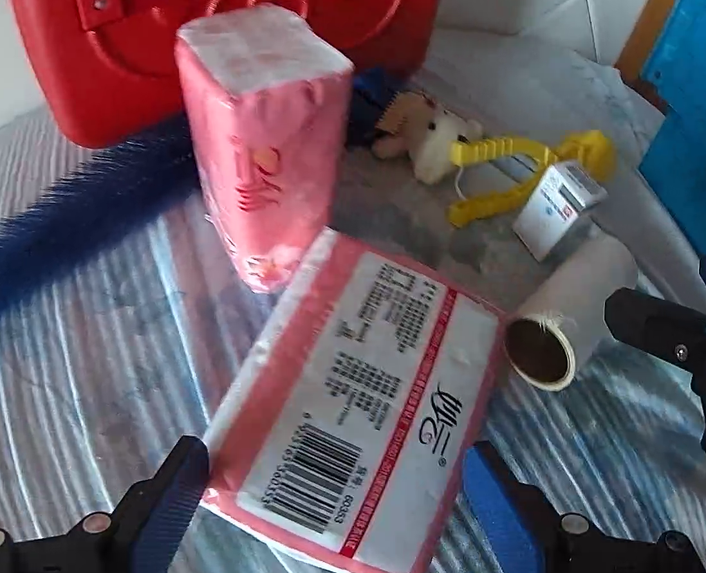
Give me the difference in range between the blue feathery brush @ [30, 250] and the striped tablecloth @ [11, 450], the first being farther.
Answer:
4.3 centimetres.
Between the striped tablecloth @ [11, 450] and the blue feathery brush @ [30, 250], what's the distance?
Answer:
11.7 centimetres.
Check: the flat pink tissue pack @ [365, 412] nearer than 23 centimetres to camera?
Answer:
Yes.
closest to cam between the surface at [282, 353] and the surface at [14, 357]?
Answer:
The surface at [282, 353].
